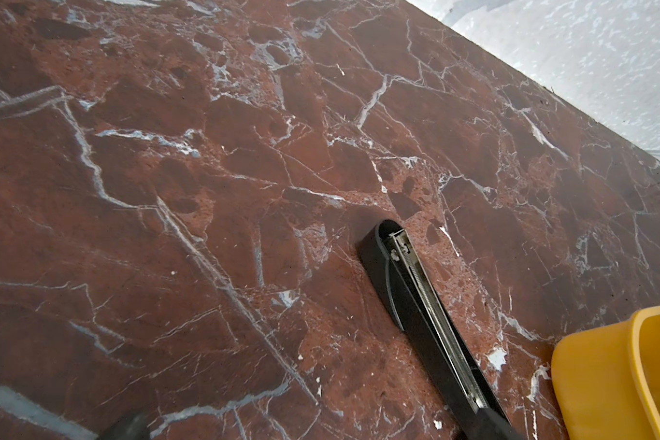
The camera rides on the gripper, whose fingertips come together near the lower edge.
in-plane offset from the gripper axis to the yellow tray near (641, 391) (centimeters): right 20.6, down 7.9
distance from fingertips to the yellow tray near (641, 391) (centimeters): 23.4
